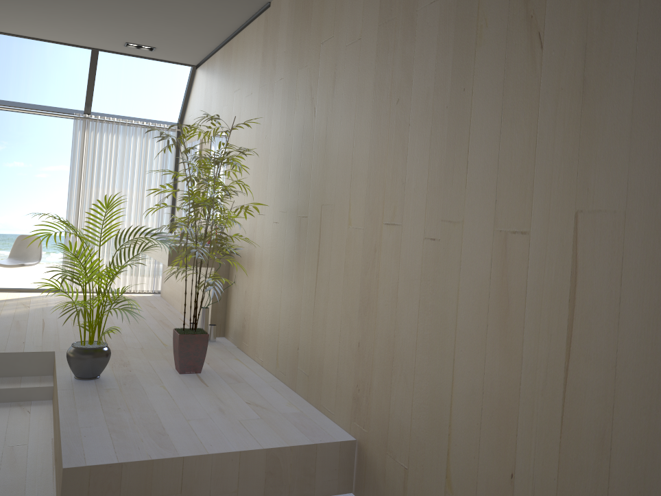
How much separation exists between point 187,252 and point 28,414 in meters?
1.42

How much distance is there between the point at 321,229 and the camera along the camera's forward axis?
11.8 ft

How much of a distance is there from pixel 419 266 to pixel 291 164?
5.53 feet

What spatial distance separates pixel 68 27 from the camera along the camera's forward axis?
18.8 feet

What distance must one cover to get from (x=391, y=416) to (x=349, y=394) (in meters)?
0.42

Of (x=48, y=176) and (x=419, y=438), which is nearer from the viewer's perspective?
(x=419, y=438)

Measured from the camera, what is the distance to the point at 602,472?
179 centimetres

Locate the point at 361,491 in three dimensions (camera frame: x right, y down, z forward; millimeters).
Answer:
(151, 1181, 3037)

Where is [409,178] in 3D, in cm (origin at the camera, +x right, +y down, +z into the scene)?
(36, -32, 276)

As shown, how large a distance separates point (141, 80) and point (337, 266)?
1519 centimetres

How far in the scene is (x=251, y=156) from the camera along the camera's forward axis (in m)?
4.88

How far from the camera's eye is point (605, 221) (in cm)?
180

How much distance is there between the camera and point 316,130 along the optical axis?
3733 mm

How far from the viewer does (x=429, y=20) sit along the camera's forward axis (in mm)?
2657

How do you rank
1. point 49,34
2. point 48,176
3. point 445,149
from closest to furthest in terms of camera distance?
point 445,149
point 49,34
point 48,176

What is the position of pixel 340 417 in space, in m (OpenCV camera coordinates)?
(0.05, 0.89, 3.27)

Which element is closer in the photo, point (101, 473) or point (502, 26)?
point (502, 26)

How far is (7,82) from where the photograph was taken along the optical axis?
614 inches

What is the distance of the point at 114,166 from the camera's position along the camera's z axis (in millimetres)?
7177

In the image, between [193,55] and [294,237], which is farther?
[193,55]

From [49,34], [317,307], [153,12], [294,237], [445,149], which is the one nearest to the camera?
[445,149]

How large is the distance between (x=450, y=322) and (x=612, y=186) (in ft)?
2.93

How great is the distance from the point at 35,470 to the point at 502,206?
8.48 ft
